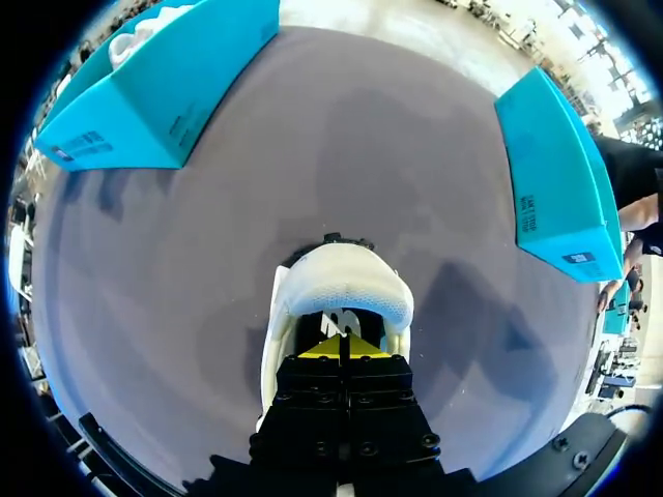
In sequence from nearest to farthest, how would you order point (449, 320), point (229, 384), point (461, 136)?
point (229, 384) < point (449, 320) < point (461, 136)

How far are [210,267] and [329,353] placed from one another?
0.136 m

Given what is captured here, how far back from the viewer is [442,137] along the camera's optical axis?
0.225 metres

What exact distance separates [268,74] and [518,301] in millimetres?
444

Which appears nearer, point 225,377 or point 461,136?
point 225,377

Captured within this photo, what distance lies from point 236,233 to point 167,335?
125 millimetres

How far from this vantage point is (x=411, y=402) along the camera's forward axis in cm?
6.0

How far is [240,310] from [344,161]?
0.164 metres

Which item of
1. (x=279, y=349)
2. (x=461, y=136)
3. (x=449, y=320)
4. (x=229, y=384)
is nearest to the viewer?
(x=279, y=349)

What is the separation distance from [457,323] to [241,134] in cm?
29.6

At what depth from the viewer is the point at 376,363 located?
0.258 ft

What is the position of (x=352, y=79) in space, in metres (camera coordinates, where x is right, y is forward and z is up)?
(0.009, 0.212, 0.224)

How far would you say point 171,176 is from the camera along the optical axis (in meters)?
0.160

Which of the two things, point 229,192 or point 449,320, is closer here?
point 229,192

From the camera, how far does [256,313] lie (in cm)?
16.6

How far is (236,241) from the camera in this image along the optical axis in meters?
0.169

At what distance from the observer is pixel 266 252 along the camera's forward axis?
173 millimetres

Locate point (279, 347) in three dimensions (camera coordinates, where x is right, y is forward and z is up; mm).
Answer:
(-32, 94, -44)

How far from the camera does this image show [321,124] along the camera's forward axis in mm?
195

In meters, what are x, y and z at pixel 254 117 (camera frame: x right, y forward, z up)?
(-0.097, 0.183, 0.145)

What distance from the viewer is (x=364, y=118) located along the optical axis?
0.206 metres

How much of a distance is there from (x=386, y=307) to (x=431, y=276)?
0.481ft

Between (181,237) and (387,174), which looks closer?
(181,237)
